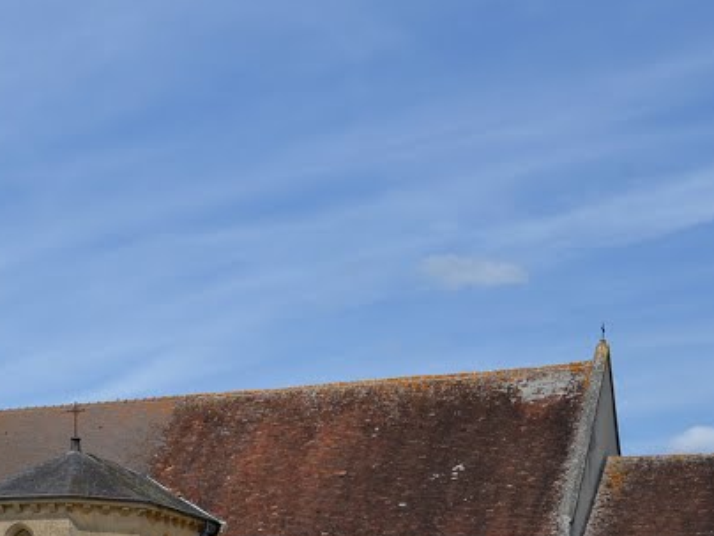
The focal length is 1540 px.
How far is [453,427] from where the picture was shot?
33.8 meters

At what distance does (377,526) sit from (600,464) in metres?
5.12

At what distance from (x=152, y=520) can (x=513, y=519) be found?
738 centimetres

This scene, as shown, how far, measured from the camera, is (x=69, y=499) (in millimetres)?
30453

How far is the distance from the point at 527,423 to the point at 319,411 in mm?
5245

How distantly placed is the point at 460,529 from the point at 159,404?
9.62 metres

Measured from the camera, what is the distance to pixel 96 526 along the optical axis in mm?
30731

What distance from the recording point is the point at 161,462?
35.5 metres

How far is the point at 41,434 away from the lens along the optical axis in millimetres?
36534

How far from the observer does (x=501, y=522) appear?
30796 millimetres

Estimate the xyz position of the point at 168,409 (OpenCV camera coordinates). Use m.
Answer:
(-4.59, 3.46, 37.19)

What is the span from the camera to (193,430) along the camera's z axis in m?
36.3

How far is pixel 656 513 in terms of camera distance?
3155 cm

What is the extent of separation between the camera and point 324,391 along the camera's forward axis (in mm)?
36270

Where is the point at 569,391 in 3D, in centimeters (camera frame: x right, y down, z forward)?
(456, 268, 3342)

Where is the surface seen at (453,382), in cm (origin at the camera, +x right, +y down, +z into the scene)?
(218, 264, 3524)

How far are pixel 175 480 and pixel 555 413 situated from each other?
345 inches

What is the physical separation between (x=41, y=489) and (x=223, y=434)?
234 inches
